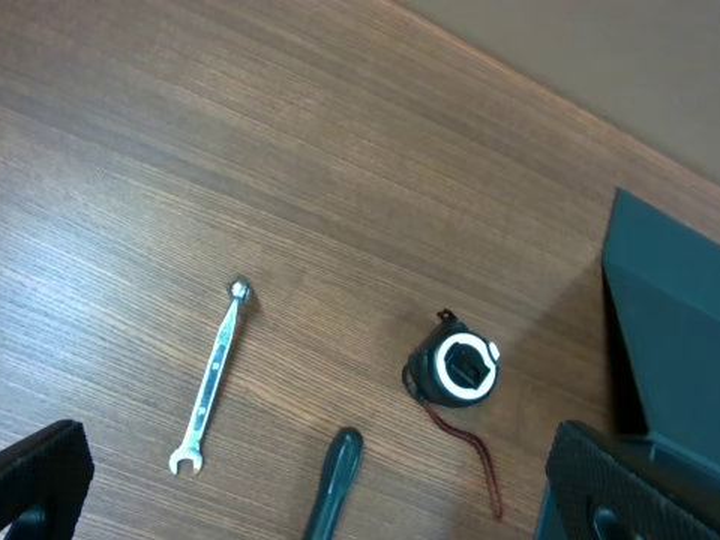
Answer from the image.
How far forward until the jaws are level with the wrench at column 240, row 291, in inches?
8.9 in from the fingertips.
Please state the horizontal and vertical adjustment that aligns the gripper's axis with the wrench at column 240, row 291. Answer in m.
Move 0.056 m to the left and 0.089 m down.
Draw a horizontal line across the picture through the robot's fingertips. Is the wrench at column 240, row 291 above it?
Yes.
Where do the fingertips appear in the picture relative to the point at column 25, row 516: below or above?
In the picture, the fingertips are above the point at column 25, row 516.
